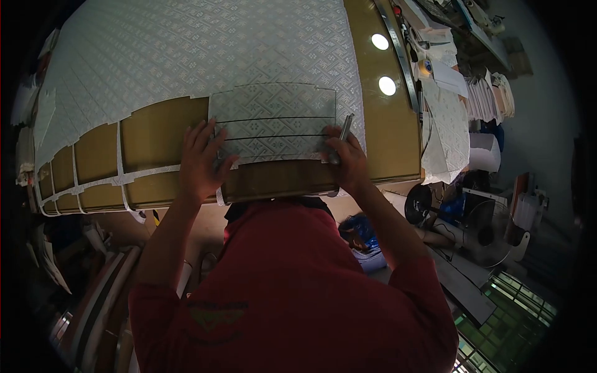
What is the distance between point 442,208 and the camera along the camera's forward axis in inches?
64.28

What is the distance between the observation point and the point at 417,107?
437mm

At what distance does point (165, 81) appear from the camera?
1.060ft

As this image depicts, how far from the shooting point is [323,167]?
423 mm

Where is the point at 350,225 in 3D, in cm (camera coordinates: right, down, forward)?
(42.0, 33.5, 140.0)

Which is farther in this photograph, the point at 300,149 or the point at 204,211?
the point at 204,211

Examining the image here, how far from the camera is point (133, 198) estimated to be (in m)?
0.36

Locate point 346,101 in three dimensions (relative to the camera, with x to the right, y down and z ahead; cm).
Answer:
(11.8, -18.3, 40.0)

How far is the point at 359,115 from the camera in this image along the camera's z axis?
1.337 ft

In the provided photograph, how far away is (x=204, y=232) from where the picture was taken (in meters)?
1.24

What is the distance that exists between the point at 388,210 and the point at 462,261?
5.999 feet

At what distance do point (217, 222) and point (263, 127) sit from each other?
1.20m

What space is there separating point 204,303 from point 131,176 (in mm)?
355

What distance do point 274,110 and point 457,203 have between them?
88.91 inches

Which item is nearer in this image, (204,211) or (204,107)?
(204,107)

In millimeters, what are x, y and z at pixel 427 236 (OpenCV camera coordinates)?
(1318, 544, 1519)

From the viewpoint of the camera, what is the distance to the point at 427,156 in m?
0.48

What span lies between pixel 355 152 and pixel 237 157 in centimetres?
23.8

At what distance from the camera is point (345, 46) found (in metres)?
0.37

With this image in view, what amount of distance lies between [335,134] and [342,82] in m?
0.13
